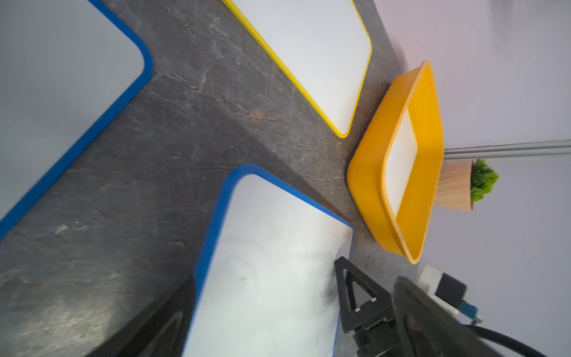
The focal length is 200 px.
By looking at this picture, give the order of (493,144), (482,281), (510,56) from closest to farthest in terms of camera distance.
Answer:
1. (510,56)
2. (482,281)
3. (493,144)

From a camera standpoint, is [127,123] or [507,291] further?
[507,291]

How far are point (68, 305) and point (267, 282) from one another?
0.15 meters

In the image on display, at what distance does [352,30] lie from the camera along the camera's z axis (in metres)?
0.34

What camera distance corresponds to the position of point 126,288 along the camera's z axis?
5.79 inches

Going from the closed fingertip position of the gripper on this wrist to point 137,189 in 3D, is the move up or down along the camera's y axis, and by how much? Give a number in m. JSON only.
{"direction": "up", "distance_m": 0.041}

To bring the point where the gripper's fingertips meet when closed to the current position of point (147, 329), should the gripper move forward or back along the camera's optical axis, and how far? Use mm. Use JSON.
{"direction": "back", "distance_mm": 32}

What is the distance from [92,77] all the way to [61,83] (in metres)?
0.01

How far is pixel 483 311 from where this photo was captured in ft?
1.83

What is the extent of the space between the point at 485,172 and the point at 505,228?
8.66 inches

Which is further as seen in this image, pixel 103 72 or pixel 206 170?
pixel 206 170

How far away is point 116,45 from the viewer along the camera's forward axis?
14.0cm

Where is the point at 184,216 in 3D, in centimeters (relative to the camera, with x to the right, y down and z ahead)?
(-8.9, 3.2, 17.3)

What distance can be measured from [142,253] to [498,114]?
33.05 inches

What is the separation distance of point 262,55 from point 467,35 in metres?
0.48

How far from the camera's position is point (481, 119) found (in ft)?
1.94

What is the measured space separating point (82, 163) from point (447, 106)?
782 mm

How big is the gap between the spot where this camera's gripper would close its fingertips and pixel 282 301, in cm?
15.6

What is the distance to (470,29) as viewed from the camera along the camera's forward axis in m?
0.41

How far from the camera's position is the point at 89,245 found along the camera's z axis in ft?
0.44

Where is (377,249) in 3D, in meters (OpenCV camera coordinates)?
(0.195, 0.148, 0.435)

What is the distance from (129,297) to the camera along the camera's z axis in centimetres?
14.9

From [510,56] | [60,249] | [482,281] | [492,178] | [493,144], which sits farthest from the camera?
[493,144]

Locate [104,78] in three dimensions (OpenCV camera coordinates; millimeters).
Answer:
(-125, -62, 136)

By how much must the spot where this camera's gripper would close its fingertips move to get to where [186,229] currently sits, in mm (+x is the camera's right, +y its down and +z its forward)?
(-89, -7, 79)

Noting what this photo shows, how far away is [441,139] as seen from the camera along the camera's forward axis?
0.51 metres
